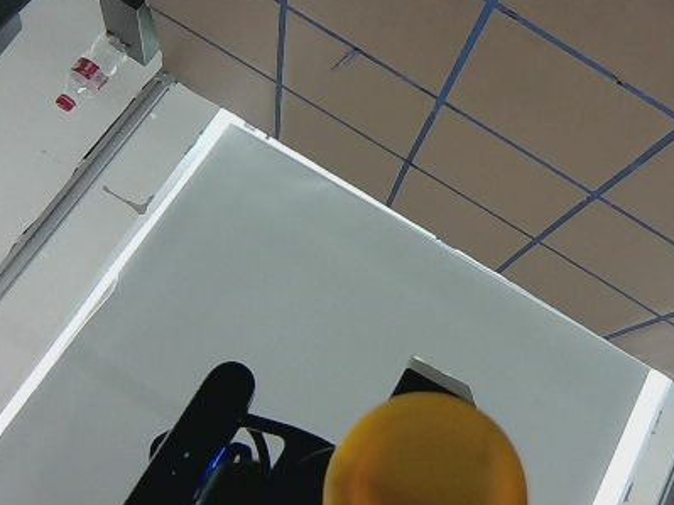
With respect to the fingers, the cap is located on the left.
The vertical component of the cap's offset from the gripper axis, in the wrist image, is 0.1 cm down.
